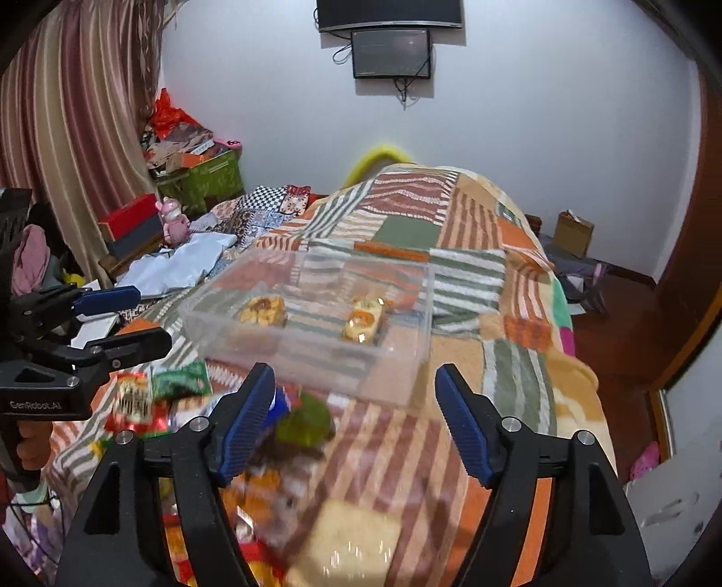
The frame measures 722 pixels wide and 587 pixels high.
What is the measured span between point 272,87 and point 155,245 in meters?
1.144

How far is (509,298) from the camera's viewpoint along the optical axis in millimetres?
380

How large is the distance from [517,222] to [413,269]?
1.610 feet

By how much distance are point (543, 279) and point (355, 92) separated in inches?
54.45

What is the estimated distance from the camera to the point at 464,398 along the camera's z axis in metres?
0.087

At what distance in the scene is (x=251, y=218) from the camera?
103.3cm

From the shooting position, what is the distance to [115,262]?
86.7 cm

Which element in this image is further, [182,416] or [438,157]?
[438,157]

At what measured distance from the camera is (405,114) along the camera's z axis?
4.034 ft

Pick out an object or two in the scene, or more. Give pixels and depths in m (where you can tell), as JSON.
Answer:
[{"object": "orange-labelled rice cracker pack", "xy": [363, 322], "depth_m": 0.316}, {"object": "clear plastic bin", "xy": [316, 357]}, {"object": "wall screen", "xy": [391, 50]}, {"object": "yellow snack cake pack", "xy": [263, 310], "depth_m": 0.327}]

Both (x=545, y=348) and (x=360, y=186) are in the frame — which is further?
(x=360, y=186)

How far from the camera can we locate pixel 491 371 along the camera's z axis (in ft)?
0.880

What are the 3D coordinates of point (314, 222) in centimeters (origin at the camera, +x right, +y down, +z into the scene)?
(-8.7, -17.3, 61.2)

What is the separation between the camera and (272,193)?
1.056 metres

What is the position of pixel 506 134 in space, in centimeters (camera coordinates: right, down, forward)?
(80.8, -86.5, 111.0)

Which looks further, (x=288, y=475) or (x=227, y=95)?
(x=227, y=95)

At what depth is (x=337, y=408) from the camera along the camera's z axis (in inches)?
9.98

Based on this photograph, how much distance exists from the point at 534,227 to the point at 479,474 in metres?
0.996
